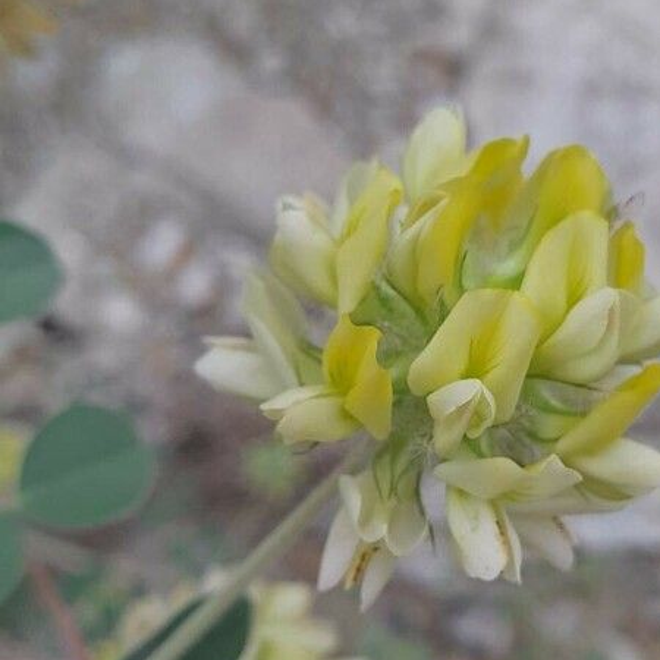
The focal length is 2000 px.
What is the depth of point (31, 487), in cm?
16.8
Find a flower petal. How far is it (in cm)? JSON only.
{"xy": [481, 346], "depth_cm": 13.1}
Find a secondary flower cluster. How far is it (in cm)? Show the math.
Position in the image: (461, 351)
Edge pixels: (412, 135), (518, 580)
Size in pixels = sqrt((518 - 412)**2 + (580 - 135)**2) = 457 px
Real size ~ 3.1 cm
Depth = focal length * real size / size in pixels = 2000 * 3.1 / 457 = 13.6 cm
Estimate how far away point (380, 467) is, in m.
0.136
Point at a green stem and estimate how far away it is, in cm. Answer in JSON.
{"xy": [235, 581], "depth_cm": 14.1}
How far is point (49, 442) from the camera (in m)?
0.168
